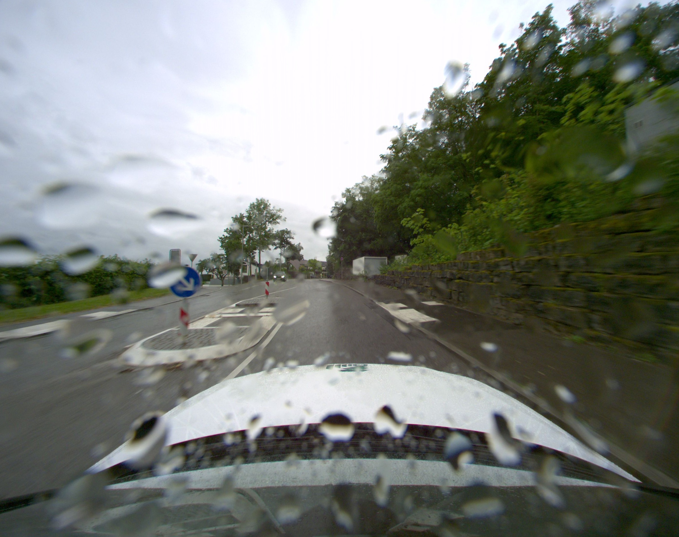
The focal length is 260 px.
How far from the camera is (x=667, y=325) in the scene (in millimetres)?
3553

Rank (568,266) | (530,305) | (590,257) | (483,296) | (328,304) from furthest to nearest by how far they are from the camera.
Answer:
1. (328,304)
2. (483,296)
3. (530,305)
4. (568,266)
5. (590,257)

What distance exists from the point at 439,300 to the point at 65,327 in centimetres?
1198

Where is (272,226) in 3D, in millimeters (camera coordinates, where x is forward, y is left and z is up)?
(45592, 11865, 7375)

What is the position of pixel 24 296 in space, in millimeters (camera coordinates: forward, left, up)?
(12427, 15031, -1290)

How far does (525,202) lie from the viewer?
293 inches

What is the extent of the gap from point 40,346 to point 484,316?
10.3 m

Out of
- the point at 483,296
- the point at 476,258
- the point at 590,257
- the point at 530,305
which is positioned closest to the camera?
the point at 590,257

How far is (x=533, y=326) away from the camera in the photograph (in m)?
5.60

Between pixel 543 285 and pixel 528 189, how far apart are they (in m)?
3.14

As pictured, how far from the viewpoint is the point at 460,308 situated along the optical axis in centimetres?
901

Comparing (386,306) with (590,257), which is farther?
(386,306)

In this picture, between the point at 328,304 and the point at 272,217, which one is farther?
the point at 272,217

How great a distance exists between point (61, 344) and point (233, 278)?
413cm

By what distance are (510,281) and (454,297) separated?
2.73 meters

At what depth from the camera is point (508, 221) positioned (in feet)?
30.1

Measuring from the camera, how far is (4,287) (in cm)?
1166

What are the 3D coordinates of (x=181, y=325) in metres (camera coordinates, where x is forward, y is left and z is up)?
(4.80, 2.94, -1.05)

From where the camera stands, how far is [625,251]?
4.28m

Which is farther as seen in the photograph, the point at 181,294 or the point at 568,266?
the point at 568,266

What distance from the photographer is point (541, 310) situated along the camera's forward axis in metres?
5.74

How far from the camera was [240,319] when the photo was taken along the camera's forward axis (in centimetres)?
505

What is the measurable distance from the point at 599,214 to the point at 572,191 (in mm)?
1586
